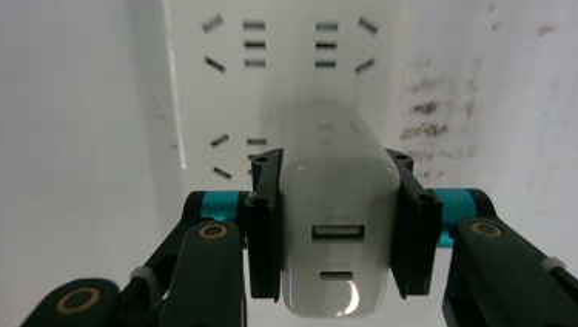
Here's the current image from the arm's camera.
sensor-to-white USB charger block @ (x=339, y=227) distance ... 0.085 m
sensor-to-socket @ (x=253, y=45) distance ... 0.116 m
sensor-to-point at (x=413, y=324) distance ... 0.204 m
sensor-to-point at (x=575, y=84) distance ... 0.152 m
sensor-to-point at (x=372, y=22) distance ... 0.114 m
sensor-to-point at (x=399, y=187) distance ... 0.085 m
